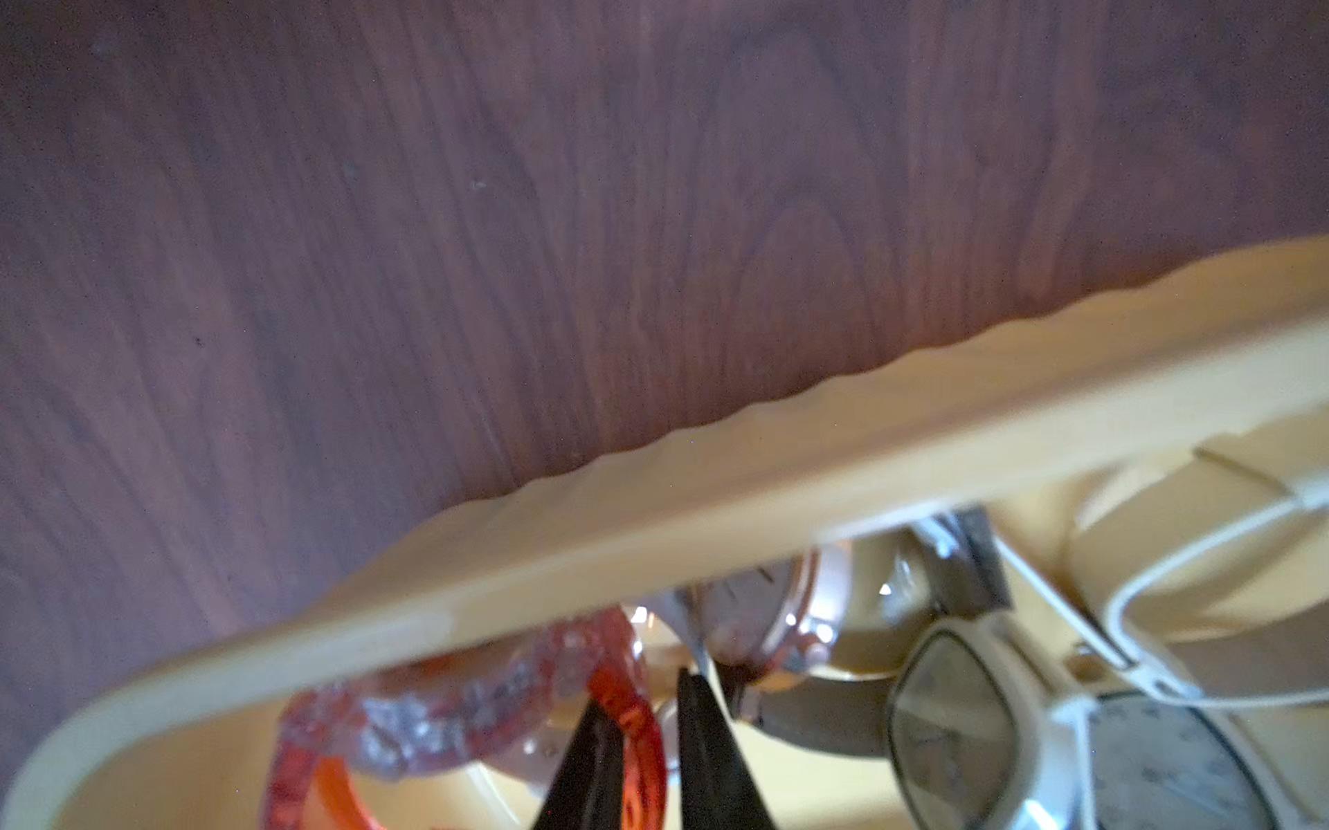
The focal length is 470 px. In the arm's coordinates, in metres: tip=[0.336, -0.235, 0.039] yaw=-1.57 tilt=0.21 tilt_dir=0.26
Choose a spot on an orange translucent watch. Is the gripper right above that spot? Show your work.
Orange translucent watch: pixel (632, 733)
Going straight down, the gripper lands at: (657, 684)
Gap right in the image ≈ -0.004 m
Gap up in the image ≈ 0.002 m
Image right, in the arm's axes = (cos(yaw), sin(yaw)) = (cos(-1.57), sin(-1.57)) = (0.001, -1.000)
Image up, in the arm's axes = (-sin(yaw), cos(yaw)) = (1.000, 0.001)
Move = gap right × image right + gap up × image up = -0.004 × (0.001, -1.000) + 0.002 × (1.000, 0.001) = (0.002, 0.004) m
Goal = tip + move = (0.336, -0.235) + (0.002, 0.004) = (0.338, -0.231) m
Distance to move = √(0.002² + 0.004²) = 0.004 m
Lined up (within 0.02 m)? 0.004 < 0.02, so yes
